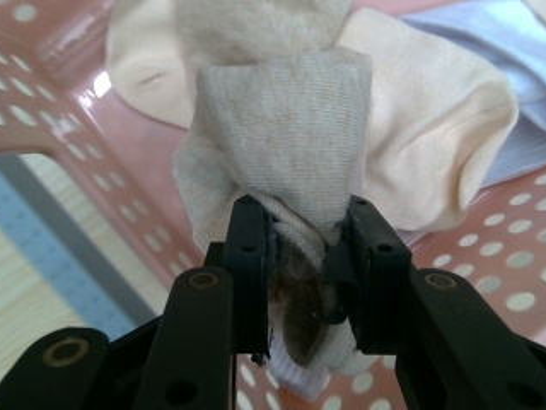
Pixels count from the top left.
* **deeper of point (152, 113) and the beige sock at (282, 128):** Point (152, 113)
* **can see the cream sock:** True
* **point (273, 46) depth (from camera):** 15.1 cm
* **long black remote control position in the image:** Not in view
